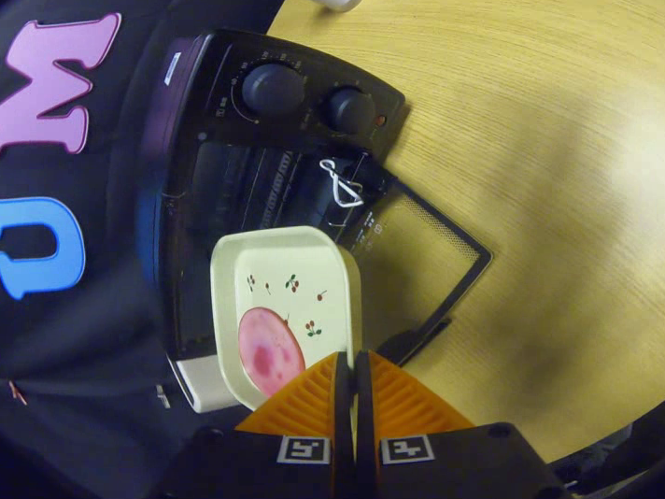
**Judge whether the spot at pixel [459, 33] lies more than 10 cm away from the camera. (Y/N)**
Y.

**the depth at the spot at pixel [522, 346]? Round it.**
20 cm.

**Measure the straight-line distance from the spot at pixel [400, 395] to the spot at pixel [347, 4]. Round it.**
45 cm.

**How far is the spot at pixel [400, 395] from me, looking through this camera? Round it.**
10 cm.

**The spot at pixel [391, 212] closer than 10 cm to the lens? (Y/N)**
N.

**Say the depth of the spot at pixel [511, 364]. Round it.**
21 cm.

